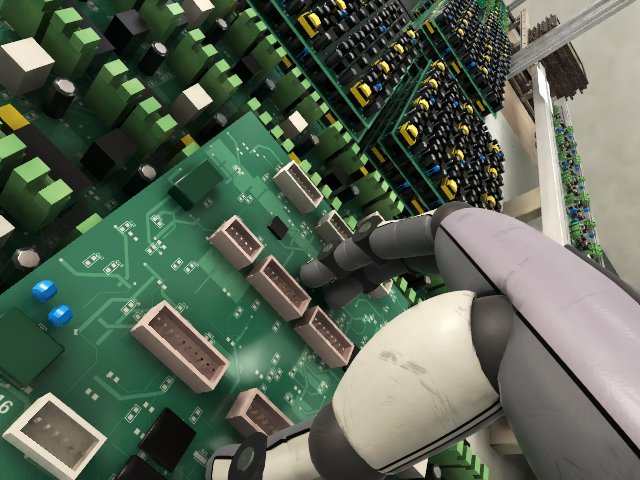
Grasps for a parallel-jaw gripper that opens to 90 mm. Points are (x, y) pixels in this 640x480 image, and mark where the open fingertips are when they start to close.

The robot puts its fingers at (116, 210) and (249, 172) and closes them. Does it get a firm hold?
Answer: Yes

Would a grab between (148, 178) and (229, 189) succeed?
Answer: Yes

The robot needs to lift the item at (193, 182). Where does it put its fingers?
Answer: [[114, 193], [251, 183]]

